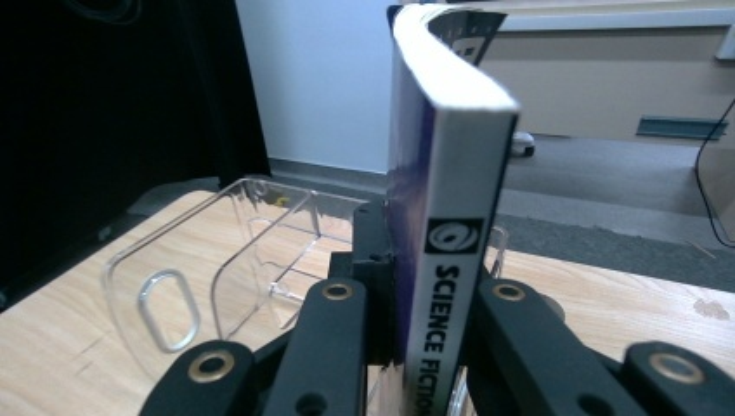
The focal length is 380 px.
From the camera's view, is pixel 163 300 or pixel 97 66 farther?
pixel 97 66

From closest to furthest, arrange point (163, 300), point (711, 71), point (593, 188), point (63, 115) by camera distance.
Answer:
1. point (163, 300)
2. point (711, 71)
3. point (63, 115)
4. point (593, 188)

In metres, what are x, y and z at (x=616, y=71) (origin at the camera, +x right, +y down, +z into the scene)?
(0.782, -0.426, 1.172)

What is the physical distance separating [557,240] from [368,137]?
2.867 ft

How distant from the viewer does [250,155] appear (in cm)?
175.9

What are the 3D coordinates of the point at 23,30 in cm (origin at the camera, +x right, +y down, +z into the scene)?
(-102.0, -52.7, 111.6)

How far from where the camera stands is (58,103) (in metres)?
1.245

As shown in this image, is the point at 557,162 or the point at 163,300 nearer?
the point at 163,300

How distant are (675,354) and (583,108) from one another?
143.9 cm

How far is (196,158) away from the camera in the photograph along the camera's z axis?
178.2 cm

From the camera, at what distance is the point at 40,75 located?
118.2cm

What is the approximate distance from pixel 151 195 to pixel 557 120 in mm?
1759

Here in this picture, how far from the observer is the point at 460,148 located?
0.138 ft

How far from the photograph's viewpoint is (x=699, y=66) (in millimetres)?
1085

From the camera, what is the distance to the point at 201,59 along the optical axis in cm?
145.5

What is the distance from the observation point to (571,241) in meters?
1.391

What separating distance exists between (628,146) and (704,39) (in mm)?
1012

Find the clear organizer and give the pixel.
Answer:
(215, 279)
